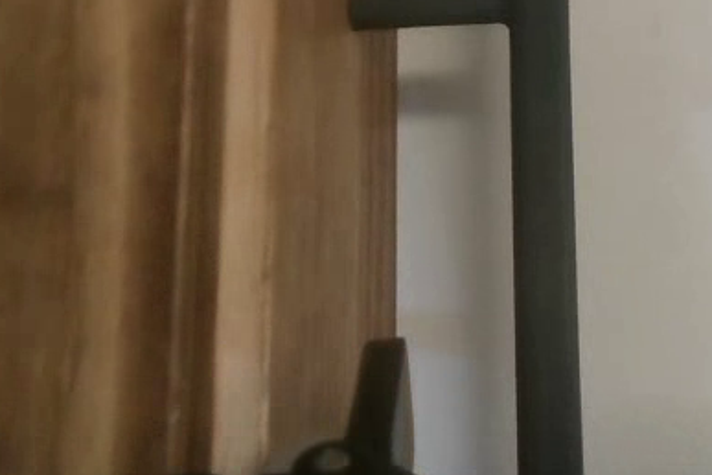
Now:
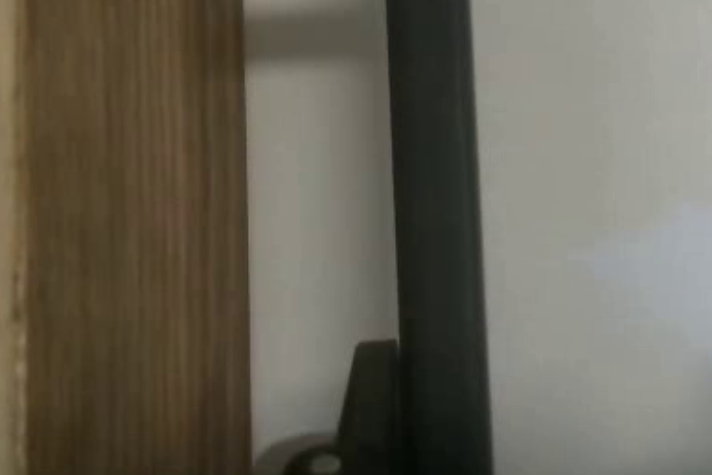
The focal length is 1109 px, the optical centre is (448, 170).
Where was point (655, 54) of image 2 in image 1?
out of view
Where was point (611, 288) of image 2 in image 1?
out of view
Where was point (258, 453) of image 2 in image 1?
out of view
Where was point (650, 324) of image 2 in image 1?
out of view
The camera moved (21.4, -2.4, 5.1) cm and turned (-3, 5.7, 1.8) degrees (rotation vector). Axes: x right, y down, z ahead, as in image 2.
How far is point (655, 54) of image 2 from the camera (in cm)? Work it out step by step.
Match in image 1: out of view, so can't triangulate
Depth by eye ≈ 25.9 cm
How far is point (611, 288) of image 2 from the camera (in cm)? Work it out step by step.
Match in image 1: out of view, so can't triangulate
Depth by eye ≈ 25.3 cm
